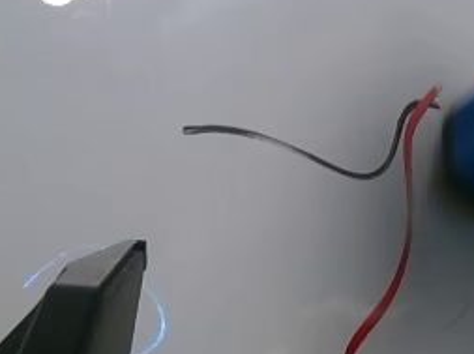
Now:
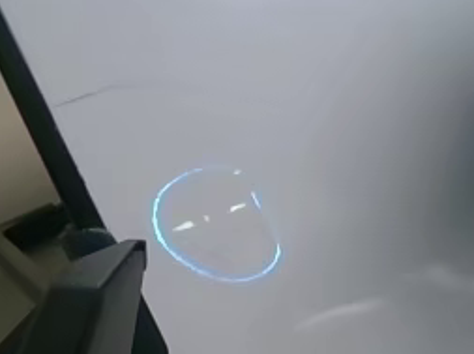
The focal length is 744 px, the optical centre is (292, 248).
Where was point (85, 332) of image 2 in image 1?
on the gripper
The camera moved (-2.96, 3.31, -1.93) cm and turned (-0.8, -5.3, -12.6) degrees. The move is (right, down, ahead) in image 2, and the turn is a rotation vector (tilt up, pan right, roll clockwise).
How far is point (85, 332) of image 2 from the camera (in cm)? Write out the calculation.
Same point in image 1: it moves with the camera, so can't triangulate
Depth by eye ~ 9.0 cm
